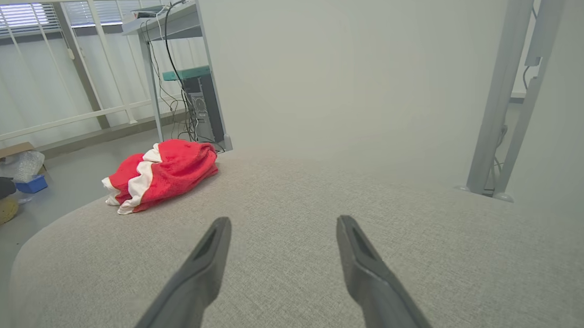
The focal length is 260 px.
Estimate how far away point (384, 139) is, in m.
0.691
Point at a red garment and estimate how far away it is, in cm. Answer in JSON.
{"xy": [158, 175], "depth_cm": 38.6}
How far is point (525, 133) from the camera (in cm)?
48.7
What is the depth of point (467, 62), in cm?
50.2
